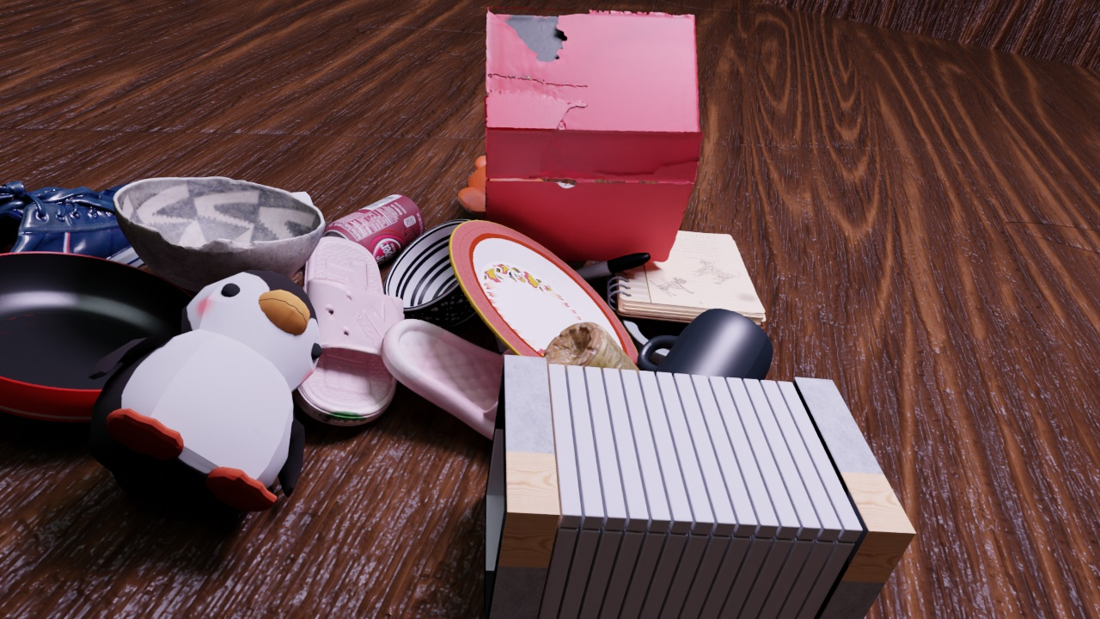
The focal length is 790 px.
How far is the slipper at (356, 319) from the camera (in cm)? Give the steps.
Edge pixels: (355, 242), (342, 426)
Actual span parallel to the image plane: about 17.0 cm
Span in the image = sqrt((355 - 342)^2 + (426 - 242)^2) = 184 px
Depth = focal length * actual span / span in the image = 790 * 17.0 / 184 = 73.0 cm
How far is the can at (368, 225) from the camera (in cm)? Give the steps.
Edge pixels: (325, 235), (405, 196)
Actual span parallel to the image plane: about 9.9 cm
Span in the image = sqrt((405 - 325)^2 + (235 - 196)^2) = 89 px
Depth = focal length * actual span / span in the image = 790 * 9.9 / 89 = 87.9 cm
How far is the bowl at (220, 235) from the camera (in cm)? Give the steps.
Edge pixels: (118, 225), (325, 225)
Actual span parallel to the image plane: about 19.1 cm
Span in the image = 325 - 118 = 207 px
Depth = focal length * actual span / span in the image = 790 * 19.1 / 207 = 72.9 cm
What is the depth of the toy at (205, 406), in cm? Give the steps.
Edge pixels: (242, 271), (242, 511)
Actual span parallel to the image plane: about 18.1 cm
Span in the image = 511 - 271 = 240 px
Depth = focal length * actual span / span in the image = 790 * 18.1 / 240 = 59.6 cm
